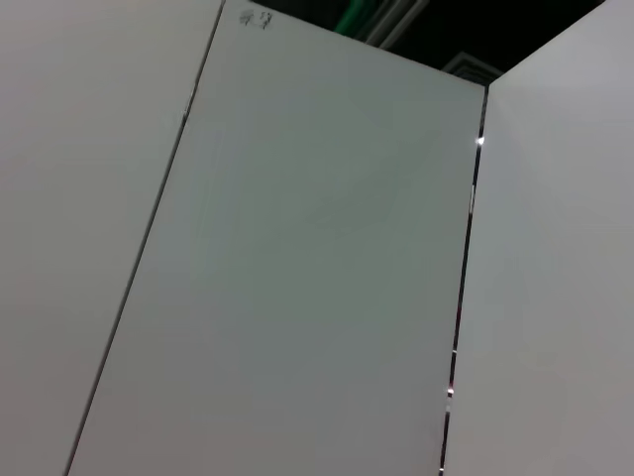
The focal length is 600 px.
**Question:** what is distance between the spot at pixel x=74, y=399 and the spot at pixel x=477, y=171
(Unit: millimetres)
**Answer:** Approximately 564 millimetres.

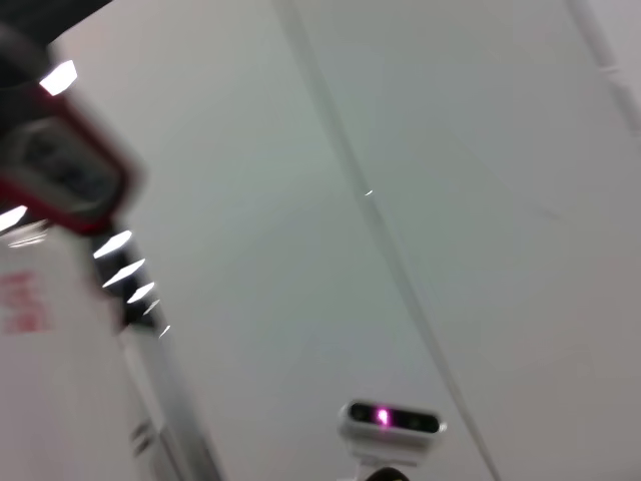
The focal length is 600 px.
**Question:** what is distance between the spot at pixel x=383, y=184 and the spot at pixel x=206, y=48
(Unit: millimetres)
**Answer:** Approximately 353 millimetres.

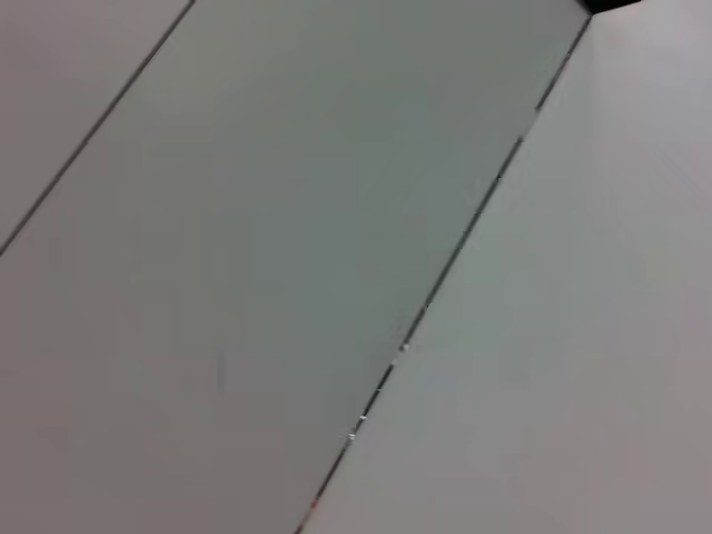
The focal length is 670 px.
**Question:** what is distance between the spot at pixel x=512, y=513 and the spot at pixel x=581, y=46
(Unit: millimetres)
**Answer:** Approximately 579 millimetres.

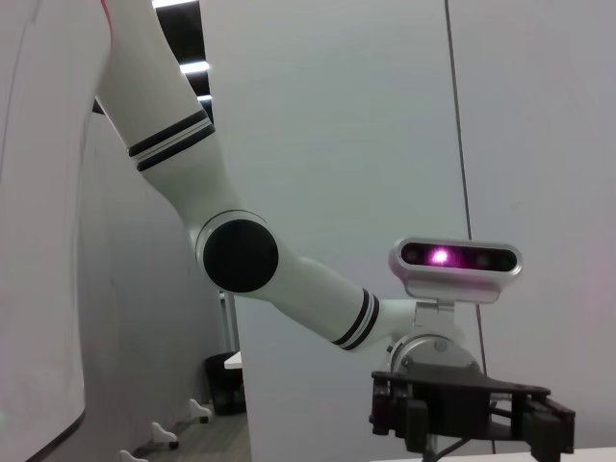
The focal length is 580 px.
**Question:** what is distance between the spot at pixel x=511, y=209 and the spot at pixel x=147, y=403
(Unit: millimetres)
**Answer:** Approximately 2256 millimetres.

